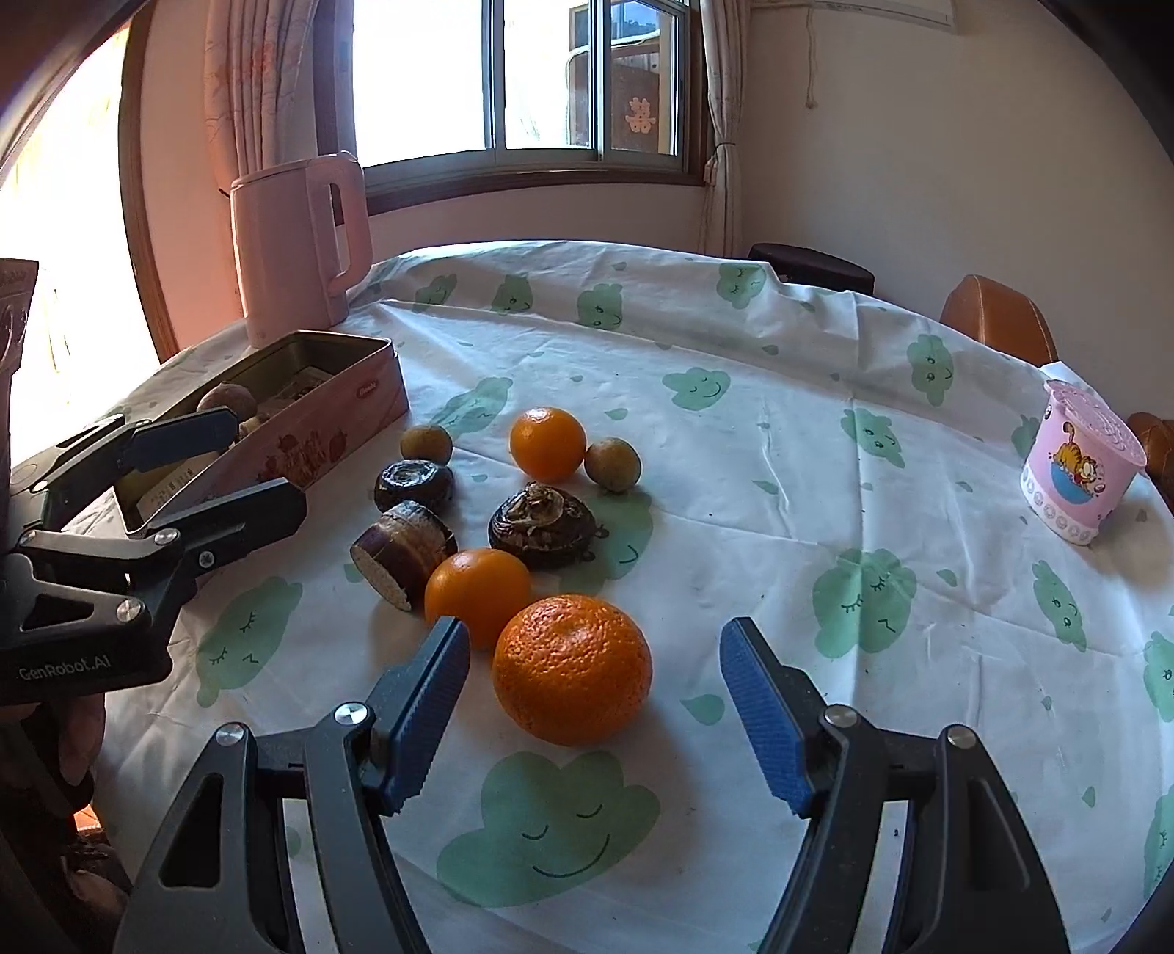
[request] Kindly provide the distance between the big orange located at column 572, row 660 and the pink kettle located at column 291, row 276. Answer in centimetres. Round it. Number only.
[reply] 50
[request] Determine whether the smaller orange located at column 548, row 442 is narrower than 1.7 cm. Answer yes or no.
[reply] no
[request] Compare the pink kettle located at column 291, row 276 with the smaller orange located at column 548, row 442: which one is closer to the camera?
[reply] smaller orange
